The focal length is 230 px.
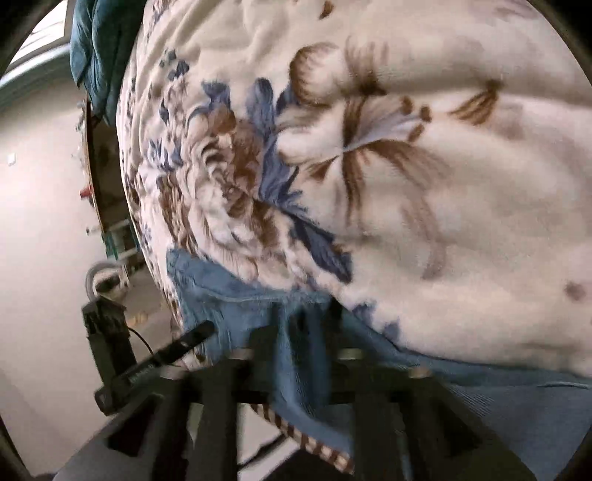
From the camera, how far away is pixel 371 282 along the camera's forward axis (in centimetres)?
11.2

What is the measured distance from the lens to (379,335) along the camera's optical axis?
0.393 ft

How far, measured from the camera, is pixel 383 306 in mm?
110

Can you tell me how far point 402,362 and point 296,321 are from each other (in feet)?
0.231

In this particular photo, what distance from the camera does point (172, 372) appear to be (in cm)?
6.5

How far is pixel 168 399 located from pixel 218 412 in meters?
0.017

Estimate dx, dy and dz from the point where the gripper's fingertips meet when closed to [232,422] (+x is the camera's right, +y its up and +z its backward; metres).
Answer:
(-0.018, -0.011, 0.081)

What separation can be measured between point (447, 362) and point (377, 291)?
5.9 centimetres

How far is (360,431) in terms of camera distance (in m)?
0.046

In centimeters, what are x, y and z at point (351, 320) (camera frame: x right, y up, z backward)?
(3.6, -4.3, -13.3)

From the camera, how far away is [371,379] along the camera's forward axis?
0.067 m

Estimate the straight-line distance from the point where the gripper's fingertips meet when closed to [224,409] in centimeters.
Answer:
8.0

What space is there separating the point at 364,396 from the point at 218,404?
0.046m

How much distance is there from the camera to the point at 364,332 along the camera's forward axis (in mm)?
127

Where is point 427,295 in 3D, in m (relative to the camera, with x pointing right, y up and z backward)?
(0.063, -0.021, -0.092)

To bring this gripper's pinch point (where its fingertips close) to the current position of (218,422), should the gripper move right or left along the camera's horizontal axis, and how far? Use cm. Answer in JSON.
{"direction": "left", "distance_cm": 2.2}

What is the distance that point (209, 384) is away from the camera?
0.207 feet

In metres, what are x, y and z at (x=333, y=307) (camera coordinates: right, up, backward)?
(0.026, -0.035, -0.139)

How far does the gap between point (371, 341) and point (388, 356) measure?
0.047 feet

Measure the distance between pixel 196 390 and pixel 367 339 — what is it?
0.099 metres

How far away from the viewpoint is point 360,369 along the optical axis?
2.88 inches
